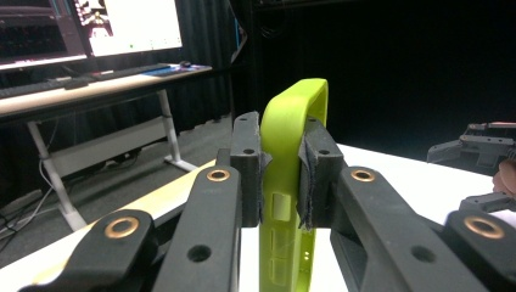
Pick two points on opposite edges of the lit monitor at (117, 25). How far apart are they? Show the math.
Real span ≈ 55.1 cm
Edge pixels: (84, 28), (176, 21)
Apparent span = √((176 - 84)² + (28 - 21)²) = 92 px
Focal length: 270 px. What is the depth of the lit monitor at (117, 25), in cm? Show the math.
Distance from the camera = focal length × real span / apparent span = 270 × 55.1 / 92 = 161.7 cm
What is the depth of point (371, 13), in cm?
105.7
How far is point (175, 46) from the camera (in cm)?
180.1
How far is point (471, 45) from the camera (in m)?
0.865
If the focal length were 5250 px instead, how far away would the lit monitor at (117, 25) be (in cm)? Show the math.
Distance from the camera = focal length × real span / apparent span = 5250 × 55.1 / 92 = 3144.3 cm
